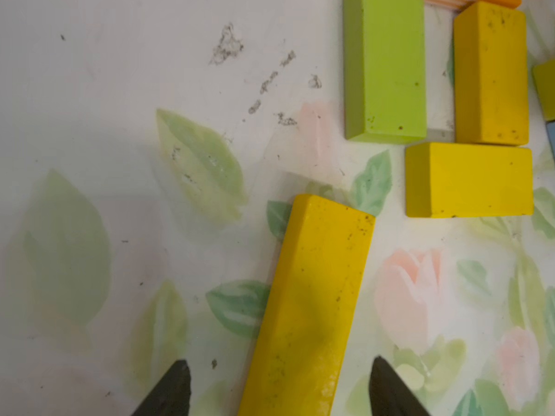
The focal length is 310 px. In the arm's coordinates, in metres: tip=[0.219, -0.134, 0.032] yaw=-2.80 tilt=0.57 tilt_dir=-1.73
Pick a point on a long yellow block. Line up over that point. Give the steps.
Long yellow block: pixel (302, 333)
Where the gripper would land: (272, 359)
Gap right in the image ≈ 0.011 m
Gap up in the image ≈ 0.008 m
Image right, in the arm's axes = (cos(yaw), sin(yaw)) = (cos(-2.80), sin(-2.80)) = (-0.942, -0.335)
Image up, in the arm's axes = (-sin(yaw), cos(yaw)) = (0.335, -0.942)
Move = gap right × image right + gap up × image up = 0.011 × (-0.942, -0.335) + 0.008 × (0.335, -0.942) = (-0.008, -0.011) m
New position = tip + move = (0.219, -0.134) + (-0.008, -0.011) = (0.211, -0.145) m
Length of the move = √((-0.008)² + (-0.011)²) = 0.014 m
Lined up already (within 0.02 m)? 0.014 < 0.02, so yes
